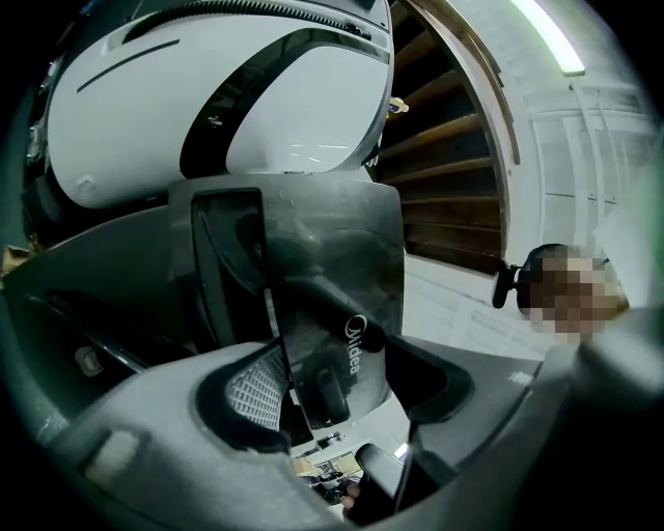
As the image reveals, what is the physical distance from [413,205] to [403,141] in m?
0.754

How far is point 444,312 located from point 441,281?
56.9 centimetres

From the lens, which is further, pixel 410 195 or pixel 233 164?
pixel 410 195

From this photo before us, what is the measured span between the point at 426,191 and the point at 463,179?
356mm

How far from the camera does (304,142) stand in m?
0.301

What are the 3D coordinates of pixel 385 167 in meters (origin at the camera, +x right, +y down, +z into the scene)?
(0.547, -1.004, 1.452)

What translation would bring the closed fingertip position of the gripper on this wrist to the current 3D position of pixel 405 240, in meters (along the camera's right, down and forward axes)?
(0.956, -0.361, 1.872)

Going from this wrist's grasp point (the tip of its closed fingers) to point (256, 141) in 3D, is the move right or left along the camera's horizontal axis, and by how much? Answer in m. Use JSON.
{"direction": "left", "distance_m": 0.159}

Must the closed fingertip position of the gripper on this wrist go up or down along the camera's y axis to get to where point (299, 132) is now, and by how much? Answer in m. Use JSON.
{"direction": "up", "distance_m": 0.329}

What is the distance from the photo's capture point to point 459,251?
4.728 feet

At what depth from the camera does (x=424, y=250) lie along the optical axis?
188.8 cm

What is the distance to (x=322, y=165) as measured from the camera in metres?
0.410

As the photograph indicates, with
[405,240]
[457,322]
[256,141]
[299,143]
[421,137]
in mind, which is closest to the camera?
[256,141]

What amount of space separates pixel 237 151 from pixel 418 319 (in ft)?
8.877

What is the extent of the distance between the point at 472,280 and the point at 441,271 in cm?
35.7

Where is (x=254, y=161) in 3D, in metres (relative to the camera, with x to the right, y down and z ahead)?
(-0.178, -0.231, 0.297)

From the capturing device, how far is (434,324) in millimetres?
1923

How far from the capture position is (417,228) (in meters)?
1.768

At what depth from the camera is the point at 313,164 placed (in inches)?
15.85

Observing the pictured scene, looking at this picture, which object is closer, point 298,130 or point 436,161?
point 298,130

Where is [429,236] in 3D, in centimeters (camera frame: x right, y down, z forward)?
(110.1, -30.0, 163.0)

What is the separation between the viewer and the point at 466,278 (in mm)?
1263

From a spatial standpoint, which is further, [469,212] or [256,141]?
[469,212]

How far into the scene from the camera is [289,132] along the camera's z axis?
26.1 cm

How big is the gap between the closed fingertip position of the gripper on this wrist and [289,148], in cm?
38.2

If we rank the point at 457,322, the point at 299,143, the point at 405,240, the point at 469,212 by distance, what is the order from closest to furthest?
the point at 299,143 → the point at 469,212 → the point at 457,322 → the point at 405,240

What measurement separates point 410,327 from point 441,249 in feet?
4.640
